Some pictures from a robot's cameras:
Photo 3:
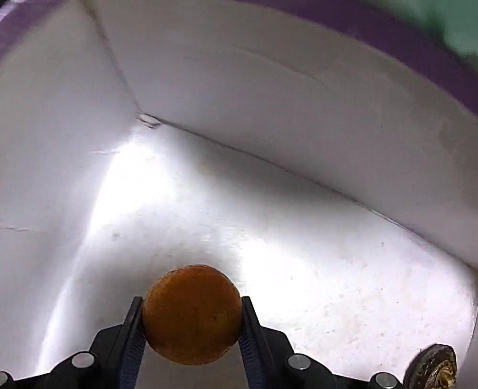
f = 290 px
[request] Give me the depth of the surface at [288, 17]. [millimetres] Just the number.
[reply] 76
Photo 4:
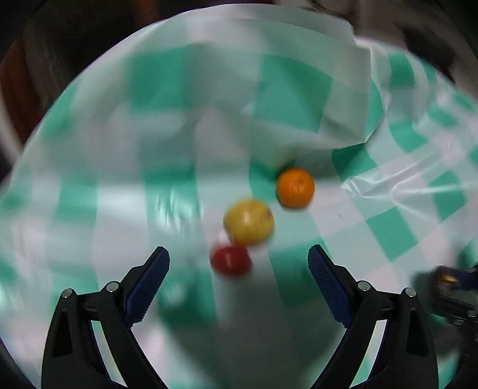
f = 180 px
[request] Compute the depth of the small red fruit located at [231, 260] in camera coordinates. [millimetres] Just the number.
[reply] 130
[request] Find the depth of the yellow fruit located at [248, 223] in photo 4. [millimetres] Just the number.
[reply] 141
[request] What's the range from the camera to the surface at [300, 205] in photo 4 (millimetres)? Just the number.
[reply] 169
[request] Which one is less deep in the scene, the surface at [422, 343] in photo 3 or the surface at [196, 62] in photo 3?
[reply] surface at [196, 62] in photo 3
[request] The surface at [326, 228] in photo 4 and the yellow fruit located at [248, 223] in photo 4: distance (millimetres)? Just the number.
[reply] 78
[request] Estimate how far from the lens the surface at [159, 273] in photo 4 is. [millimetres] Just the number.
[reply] 91
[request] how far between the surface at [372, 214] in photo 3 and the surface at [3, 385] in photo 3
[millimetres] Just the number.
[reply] 198
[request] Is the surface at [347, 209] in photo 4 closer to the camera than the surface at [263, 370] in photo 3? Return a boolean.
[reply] False
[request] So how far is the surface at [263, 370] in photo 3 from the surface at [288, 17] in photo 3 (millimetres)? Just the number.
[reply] 104
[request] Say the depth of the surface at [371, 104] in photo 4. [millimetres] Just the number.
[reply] 131
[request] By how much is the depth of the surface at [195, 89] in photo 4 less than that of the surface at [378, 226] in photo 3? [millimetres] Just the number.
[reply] 53
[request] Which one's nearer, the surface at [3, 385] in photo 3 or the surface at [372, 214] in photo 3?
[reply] surface at [3, 385] in photo 3
